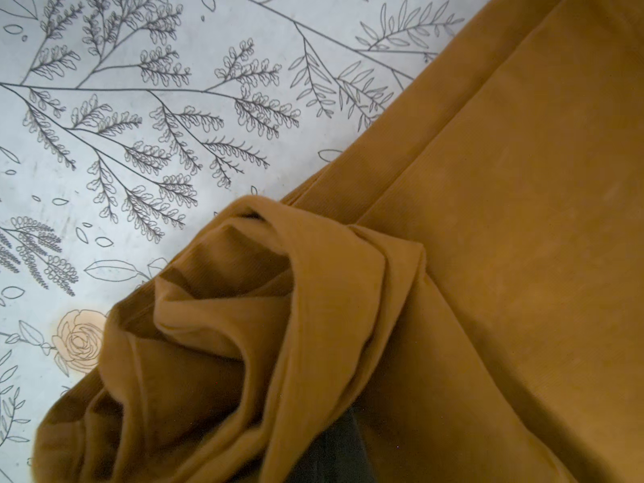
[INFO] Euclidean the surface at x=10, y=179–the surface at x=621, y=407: 225 mm
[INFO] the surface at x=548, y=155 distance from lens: 91 mm
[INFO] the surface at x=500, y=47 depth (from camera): 92 mm
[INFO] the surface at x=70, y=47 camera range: 92 mm
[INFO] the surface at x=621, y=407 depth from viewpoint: 91 mm
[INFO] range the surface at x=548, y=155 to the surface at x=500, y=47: 38 mm
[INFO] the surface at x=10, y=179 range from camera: 97 mm
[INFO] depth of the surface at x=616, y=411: 92 mm
